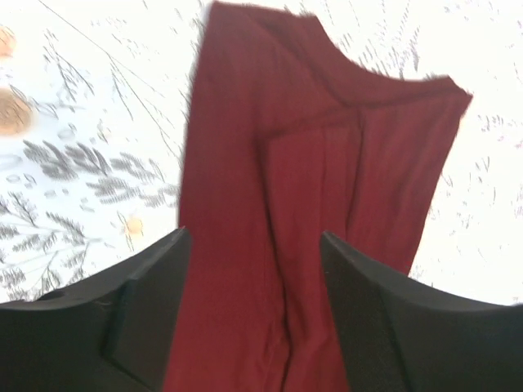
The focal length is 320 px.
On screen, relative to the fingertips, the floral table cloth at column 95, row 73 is higher.
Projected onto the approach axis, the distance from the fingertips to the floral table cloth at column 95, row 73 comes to 0.11m.
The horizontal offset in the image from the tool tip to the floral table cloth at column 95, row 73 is 0.10m left.
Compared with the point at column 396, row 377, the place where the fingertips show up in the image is higher.
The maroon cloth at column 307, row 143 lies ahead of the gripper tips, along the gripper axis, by 0.12m.
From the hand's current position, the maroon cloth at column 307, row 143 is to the right.
